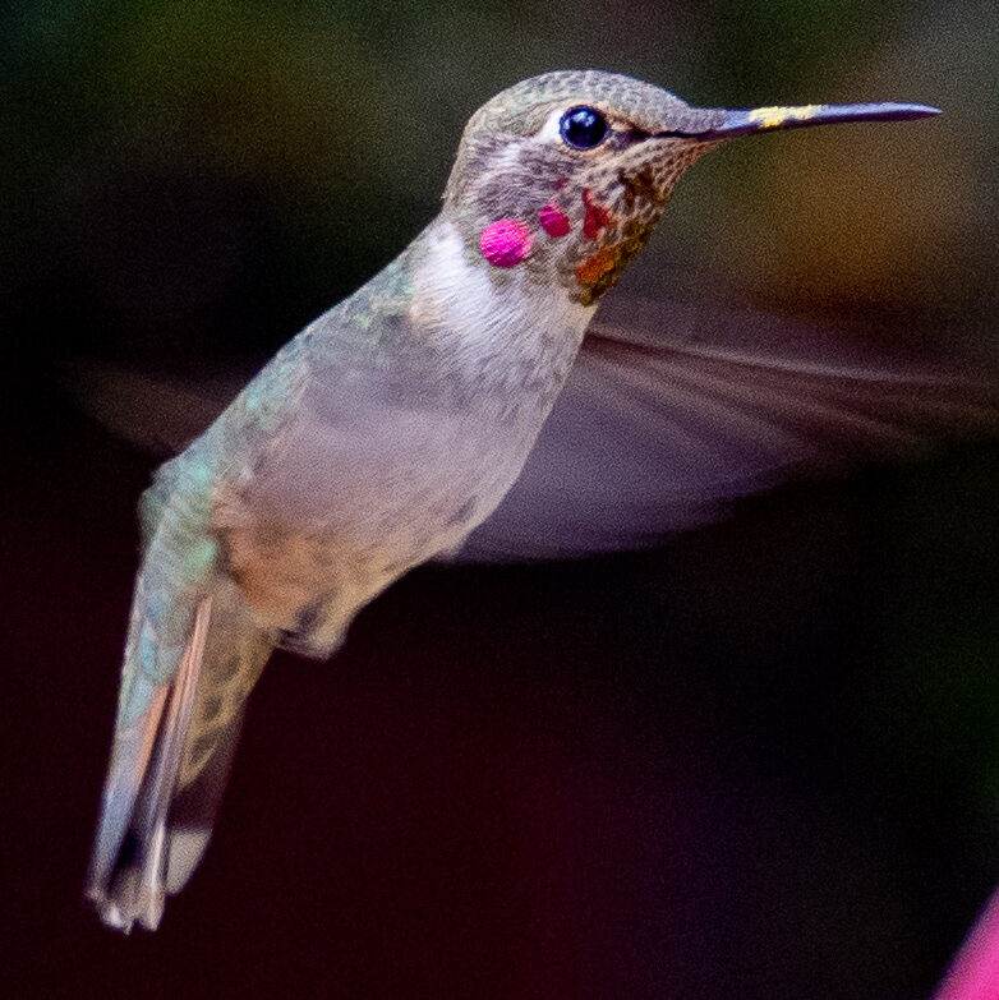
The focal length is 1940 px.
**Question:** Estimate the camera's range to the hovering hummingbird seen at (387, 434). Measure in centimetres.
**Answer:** 13.9

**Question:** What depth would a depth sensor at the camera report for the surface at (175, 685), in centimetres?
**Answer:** 15.8

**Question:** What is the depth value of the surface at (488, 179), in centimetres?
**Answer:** 13.5

